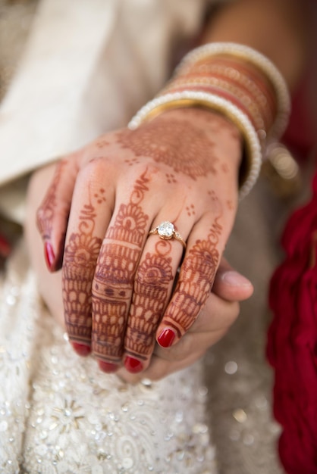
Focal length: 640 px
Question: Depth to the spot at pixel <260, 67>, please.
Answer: The depth of the spot at pixel <260, 67> is 0.413 m.

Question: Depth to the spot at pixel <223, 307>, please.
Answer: The depth of the spot at pixel <223, 307> is 0.309 m.

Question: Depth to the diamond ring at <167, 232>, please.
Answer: The depth of the diamond ring at <167, 232> is 0.286 m.

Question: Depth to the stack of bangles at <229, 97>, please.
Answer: The depth of the stack of bangles at <229, 97> is 0.373 m.

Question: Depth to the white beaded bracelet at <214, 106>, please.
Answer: The depth of the white beaded bracelet at <214, 106> is 0.369 m.

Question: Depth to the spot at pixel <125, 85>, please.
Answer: The depth of the spot at pixel <125, 85> is 0.440 m.

